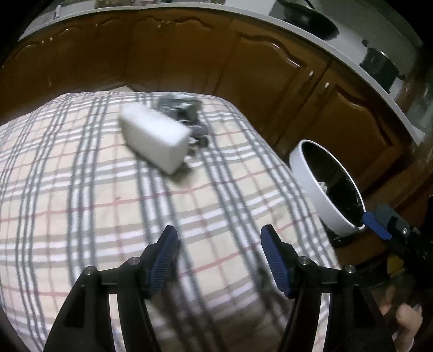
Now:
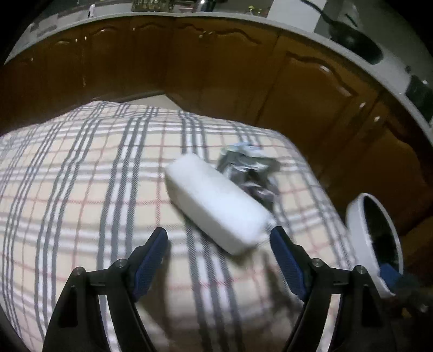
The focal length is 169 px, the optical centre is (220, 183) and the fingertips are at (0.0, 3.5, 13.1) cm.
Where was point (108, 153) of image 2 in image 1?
[78, 122]
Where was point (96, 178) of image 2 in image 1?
[70, 139]
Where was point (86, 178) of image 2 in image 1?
[62, 141]
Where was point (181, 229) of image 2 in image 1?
[131, 159]
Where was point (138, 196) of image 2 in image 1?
[101, 144]
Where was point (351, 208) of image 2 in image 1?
[293, 152]
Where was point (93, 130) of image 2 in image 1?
[66, 109]
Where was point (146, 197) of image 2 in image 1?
[107, 144]
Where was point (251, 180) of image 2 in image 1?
[182, 118]
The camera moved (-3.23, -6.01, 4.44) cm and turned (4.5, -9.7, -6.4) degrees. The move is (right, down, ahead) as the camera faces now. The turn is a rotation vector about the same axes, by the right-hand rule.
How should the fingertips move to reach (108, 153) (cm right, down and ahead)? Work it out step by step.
In image 1: (78, 122)
Lens distortion: too large to triangulate
Depth ≈ 16.3 cm
Right of the camera ≈ -13.0 cm
Down from the camera ≈ -3.4 cm
From the fingertips = (right, down, depth) − fingertips = (-13.0, -3.4, 16.3) − (0.0, 3.5, 13.1) = (-13.0, -6.9, 3.2) cm
Would the fingertips close on that exact spot? no
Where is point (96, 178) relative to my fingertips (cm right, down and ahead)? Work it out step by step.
In image 1: (70, 139)
Lens distortion: too large to triangulate
Depth ≈ 14.0 cm
Right of the camera ≈ -12.7 cm
Down from the camera ≈ -0.5 cm
From the fingertips = (right, down, depth) − fingertips = (-12.7, -0.5, 14.0) − (0.0, 3.5, 13.1) = (-12.7, -4.0, 0.9) cm
Would the fingertips close on that exact spot? no
